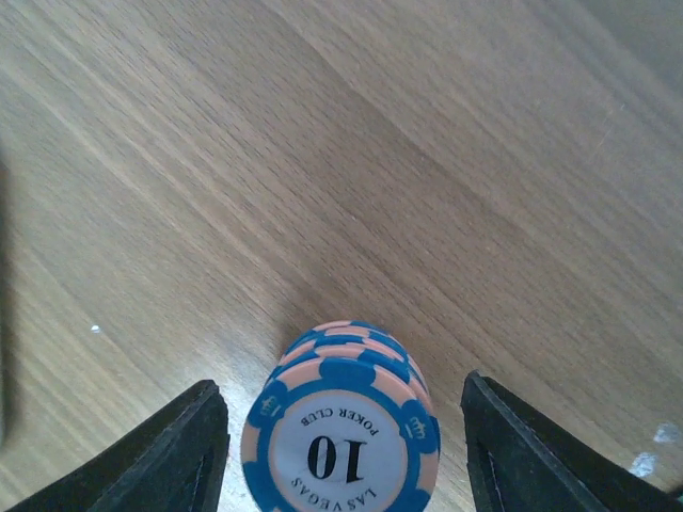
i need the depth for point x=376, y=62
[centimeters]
It's roughly 11.3 centimeters from the lens.
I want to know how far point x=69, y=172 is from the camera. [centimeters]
Roughly 12.3 centimeters.
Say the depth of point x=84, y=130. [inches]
Roughly 4.8 inches.
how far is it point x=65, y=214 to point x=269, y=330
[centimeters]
~7.1 centimeters
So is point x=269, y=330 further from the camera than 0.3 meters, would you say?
no
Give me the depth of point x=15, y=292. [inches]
It's roughly 5.0 inches from the lens.
